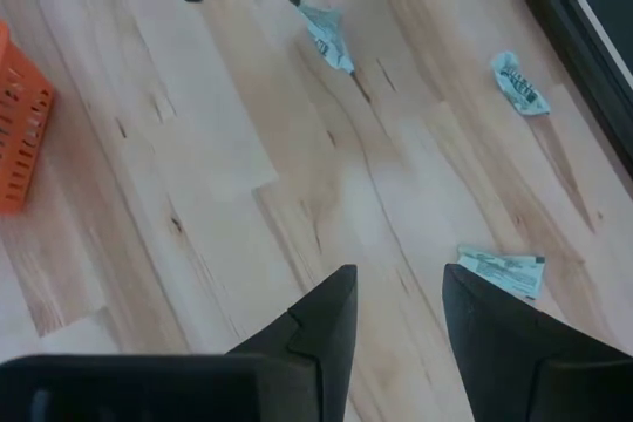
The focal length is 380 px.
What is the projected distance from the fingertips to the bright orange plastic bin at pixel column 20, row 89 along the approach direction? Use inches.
5.4in
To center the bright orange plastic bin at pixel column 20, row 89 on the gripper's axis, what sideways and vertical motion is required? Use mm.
214mm to the left; 46mm up
